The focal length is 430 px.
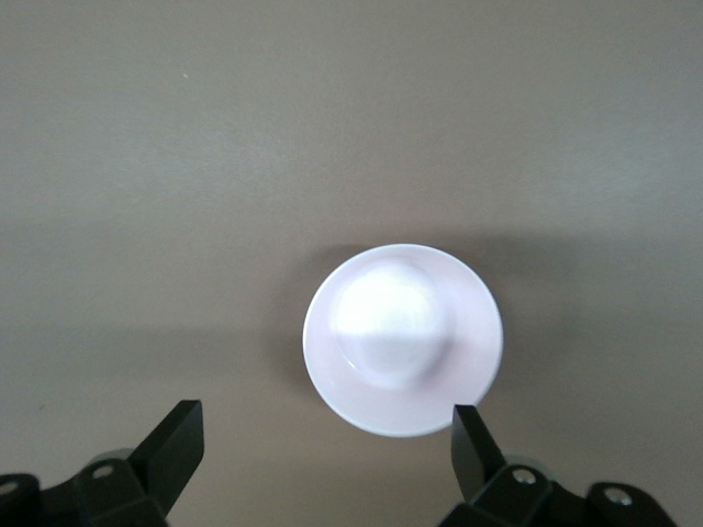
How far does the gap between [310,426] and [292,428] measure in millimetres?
13

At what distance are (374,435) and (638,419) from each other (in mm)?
193

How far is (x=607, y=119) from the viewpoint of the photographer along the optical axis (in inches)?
10.99

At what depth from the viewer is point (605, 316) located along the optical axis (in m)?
0.297

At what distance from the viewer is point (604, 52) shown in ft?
0.897

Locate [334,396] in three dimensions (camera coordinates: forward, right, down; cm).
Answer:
(26.4, -1.3, 8.0)

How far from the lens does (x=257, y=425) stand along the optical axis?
0.305 meters

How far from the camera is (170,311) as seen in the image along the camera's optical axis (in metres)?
0.294

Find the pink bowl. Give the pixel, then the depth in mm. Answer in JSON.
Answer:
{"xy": [403, 339], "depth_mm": 297}

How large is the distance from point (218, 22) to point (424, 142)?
0.500 ft

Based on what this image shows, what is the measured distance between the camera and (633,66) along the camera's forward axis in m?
0.275

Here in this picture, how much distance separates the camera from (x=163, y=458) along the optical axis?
0.394ft

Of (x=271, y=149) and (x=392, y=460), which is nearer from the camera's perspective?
(x=271, y=149)

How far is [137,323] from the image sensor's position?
0.966ft

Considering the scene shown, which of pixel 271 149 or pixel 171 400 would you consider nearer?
pixel 271 149

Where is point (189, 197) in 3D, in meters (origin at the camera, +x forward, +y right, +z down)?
(0.284, -0.111, -0.048)

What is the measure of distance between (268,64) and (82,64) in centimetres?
11.9
